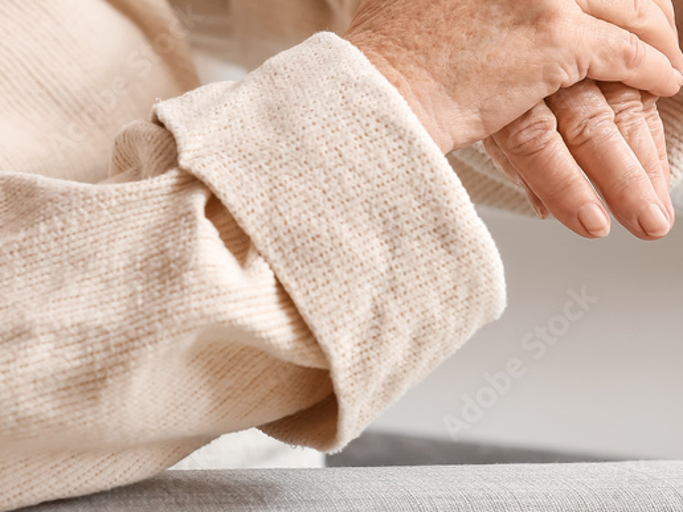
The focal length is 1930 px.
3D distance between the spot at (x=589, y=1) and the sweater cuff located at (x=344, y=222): 16.5 centimeters
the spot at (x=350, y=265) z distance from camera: 71.2 centimeters
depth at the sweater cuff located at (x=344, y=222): 71.5 centimeters
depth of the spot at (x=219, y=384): 72.2 centimeters
